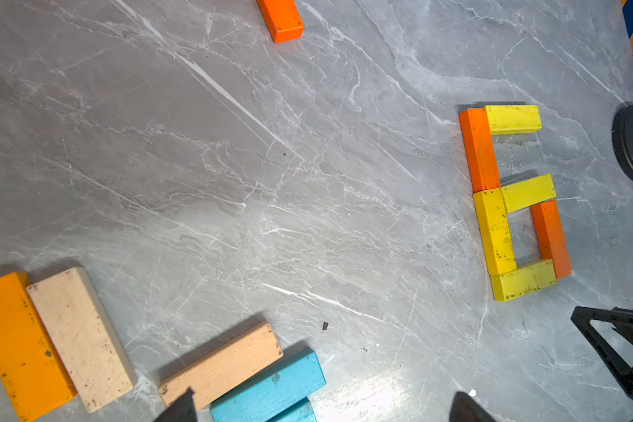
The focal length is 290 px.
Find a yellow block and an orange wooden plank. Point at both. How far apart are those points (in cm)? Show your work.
Yellow block: at (493, 220), depth: about 33.1 cm
Orange wooden plank: at (472, 118), depth: about 33.5 cm
Gap in the image plane: about 11.1 cm
Depth gap = 33.5 - 33.1 = 0.4 cm
Straight-line distance = sqrt(gap in the image plane^2 + depth gap^2) = sqrt(11.1^2 + 0.4^2) = 11.1 cm
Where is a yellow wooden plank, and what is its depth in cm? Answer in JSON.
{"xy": [516, 283], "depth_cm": 33.4}
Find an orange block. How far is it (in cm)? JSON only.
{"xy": [545, 211], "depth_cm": 36.2}
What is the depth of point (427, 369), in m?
0.301
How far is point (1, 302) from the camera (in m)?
0.185
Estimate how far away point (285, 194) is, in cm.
26.8
